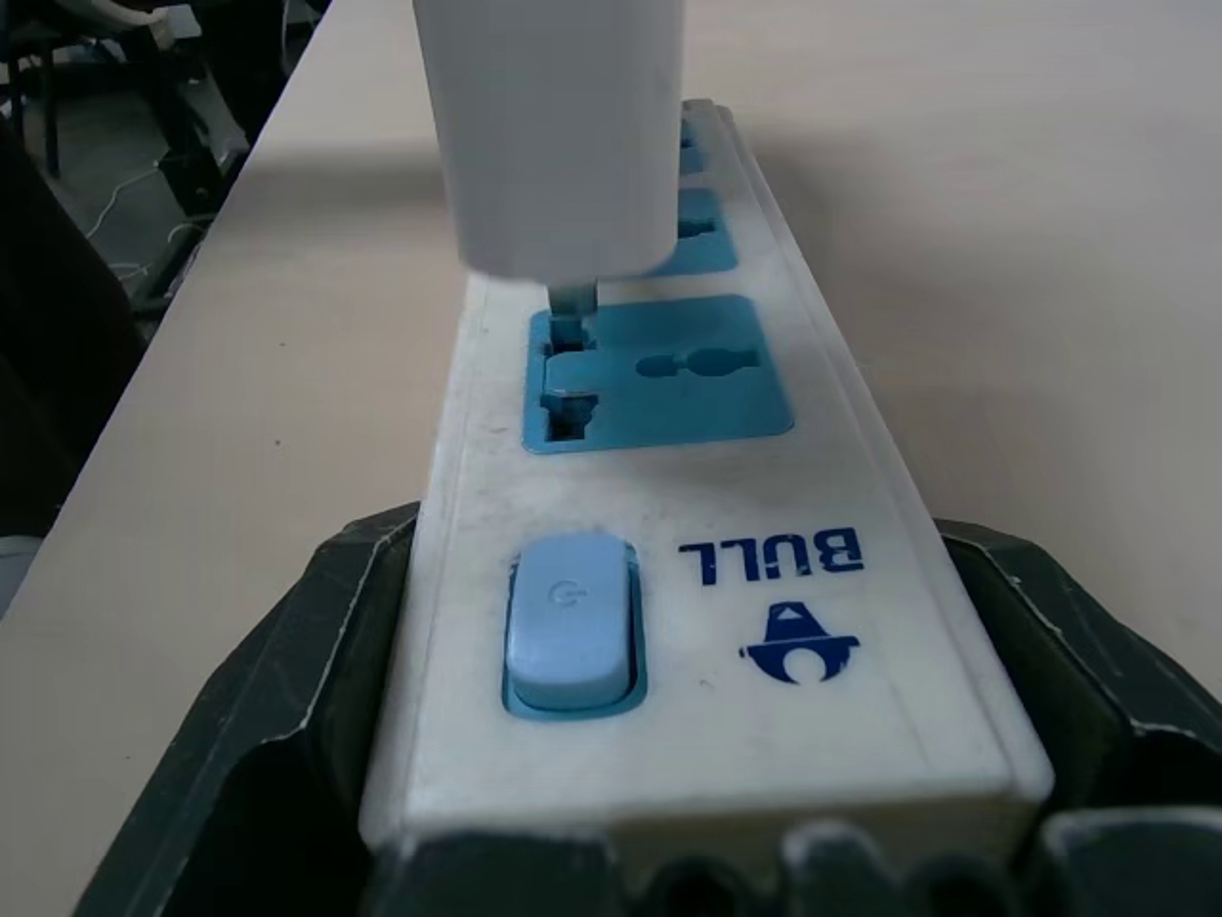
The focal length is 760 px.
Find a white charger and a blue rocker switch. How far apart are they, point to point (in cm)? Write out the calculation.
White charger: at (556, 125), depth: about 6.5 cm
Blue rocker switch: at (571, 621), depth: about 6.6 cm
Offset across the image: about 4.3 cm
Depth offset = 6.6 - 6.5 = 0.1 cm
Straight-line distance = sqrt(offset across the image^2 + depth offset^2) = sqrt(4.3^2 + 0.1^2) = 4.3 cm
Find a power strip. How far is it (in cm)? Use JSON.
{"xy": [671, 480], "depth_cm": 8.0}
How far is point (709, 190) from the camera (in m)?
0.135
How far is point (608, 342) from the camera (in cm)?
9.9
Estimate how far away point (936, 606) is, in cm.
6.6
